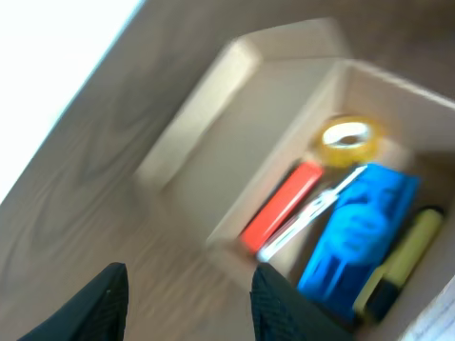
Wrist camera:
1. To separate the tape roll from the gripper, is it good advice to move the tape roll toward the camera image's left?
no
2. If the gripper and the tape roll were listed in the camera's left-to-right order, would the tape roll come last?
yes
3. With the camera held level facing north, which way from centre lies the blue case @ <371, 207>, west or east?
east
